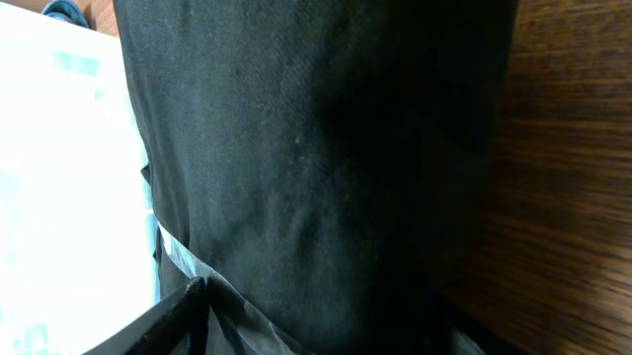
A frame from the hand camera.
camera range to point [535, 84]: 3.1 inches
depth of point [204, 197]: 3.5 inches
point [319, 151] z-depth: 2.4 inches
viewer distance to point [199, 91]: 3.2 inches
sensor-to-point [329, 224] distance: 2.6 inches
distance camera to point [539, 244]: 3.1 inches
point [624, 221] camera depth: 2.7 inches
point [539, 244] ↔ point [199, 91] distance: 3.7 inches
